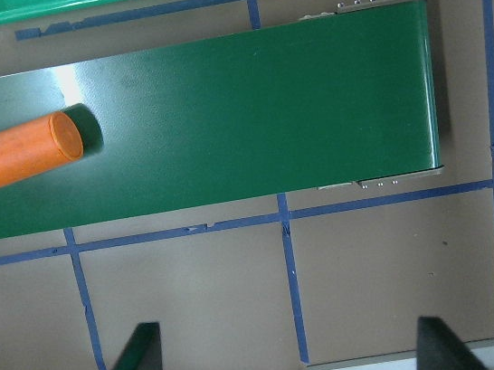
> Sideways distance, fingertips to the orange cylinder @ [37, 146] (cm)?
left: 20.0 cm
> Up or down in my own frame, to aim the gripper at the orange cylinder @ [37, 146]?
up
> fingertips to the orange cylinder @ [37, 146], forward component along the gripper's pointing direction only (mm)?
~209 mm
